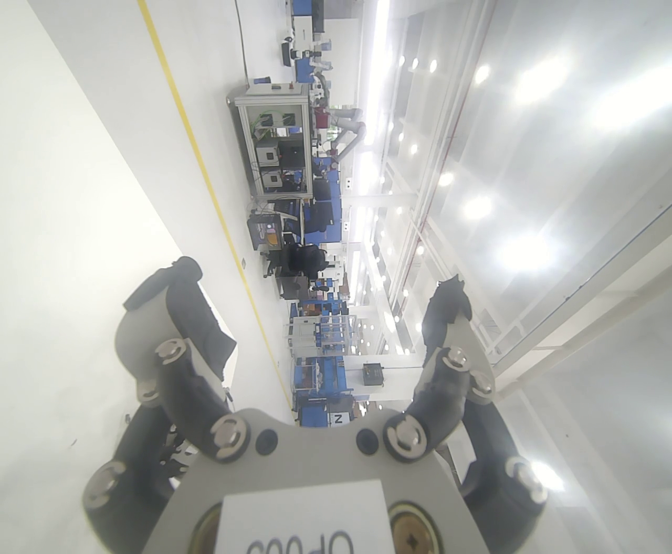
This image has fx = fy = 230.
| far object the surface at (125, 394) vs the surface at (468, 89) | the surface at (468, 89) |
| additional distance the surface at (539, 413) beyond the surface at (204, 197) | 2.0m |
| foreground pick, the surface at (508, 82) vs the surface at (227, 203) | the surface at (227, 203) |
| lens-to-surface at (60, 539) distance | 0.3m |
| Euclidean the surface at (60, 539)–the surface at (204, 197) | 2.1m |
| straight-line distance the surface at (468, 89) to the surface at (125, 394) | 5.8m |
